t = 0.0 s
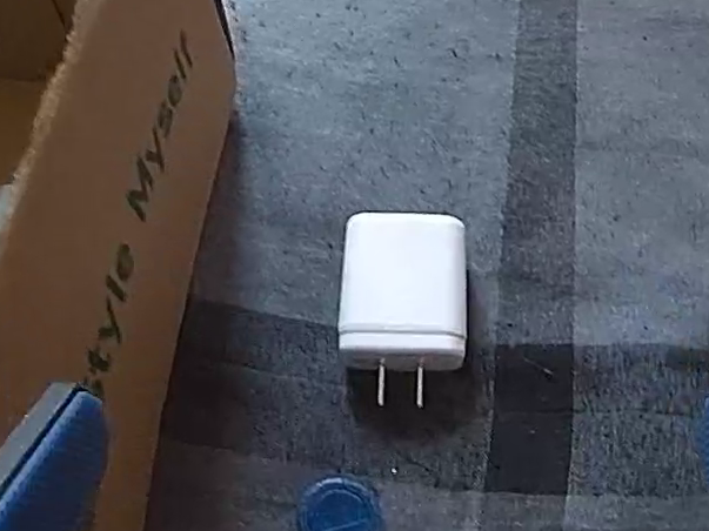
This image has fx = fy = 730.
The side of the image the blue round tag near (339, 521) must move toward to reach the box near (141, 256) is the left.
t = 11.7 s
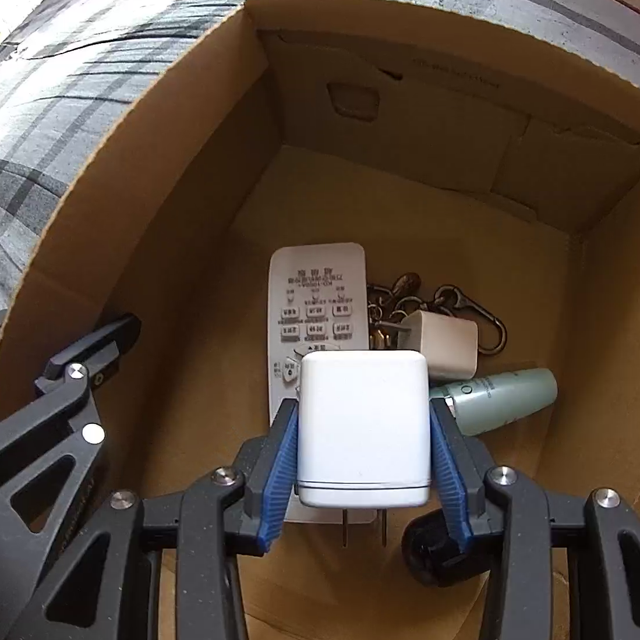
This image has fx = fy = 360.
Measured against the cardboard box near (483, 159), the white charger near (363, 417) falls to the left in the image.
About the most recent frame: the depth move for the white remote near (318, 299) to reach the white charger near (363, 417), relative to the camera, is closer
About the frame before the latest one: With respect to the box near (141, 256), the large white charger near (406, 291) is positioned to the right in the frame.
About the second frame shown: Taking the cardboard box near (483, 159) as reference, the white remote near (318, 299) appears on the left side in the photo.
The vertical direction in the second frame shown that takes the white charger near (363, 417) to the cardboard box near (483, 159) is up.
